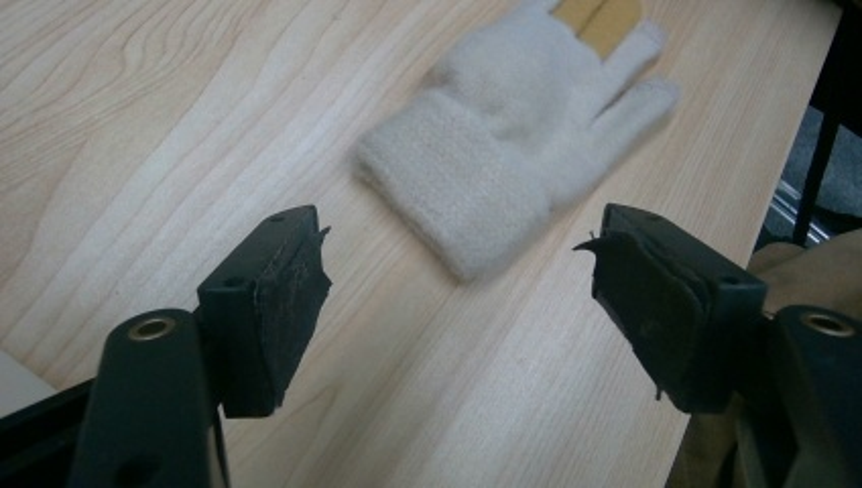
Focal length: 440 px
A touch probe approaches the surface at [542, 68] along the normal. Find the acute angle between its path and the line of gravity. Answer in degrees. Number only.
24
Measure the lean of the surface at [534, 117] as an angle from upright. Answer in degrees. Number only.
50
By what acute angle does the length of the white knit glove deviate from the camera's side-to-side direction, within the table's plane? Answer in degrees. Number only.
45
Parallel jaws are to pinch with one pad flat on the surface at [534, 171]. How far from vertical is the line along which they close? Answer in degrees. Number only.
15
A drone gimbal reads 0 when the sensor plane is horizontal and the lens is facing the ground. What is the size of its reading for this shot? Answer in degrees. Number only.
23
